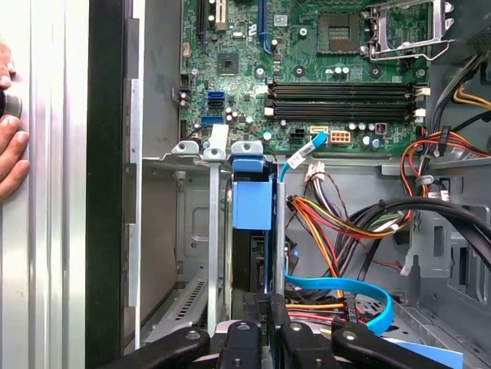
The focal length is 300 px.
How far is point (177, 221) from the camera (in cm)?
33.0
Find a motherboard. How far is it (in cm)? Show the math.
Pixel: (281, 71)
Opposite edges: (180, 77), (426, 77)
Span in pixels = 426 - 180 = 246 px
Physical span ≈ 24.7 cm
Distance from the camera = focal length * physical span / span in pixels = 300 * 24.7 / 246 = 30.1 cm
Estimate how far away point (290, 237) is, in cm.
32.5
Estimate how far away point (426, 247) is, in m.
0.26
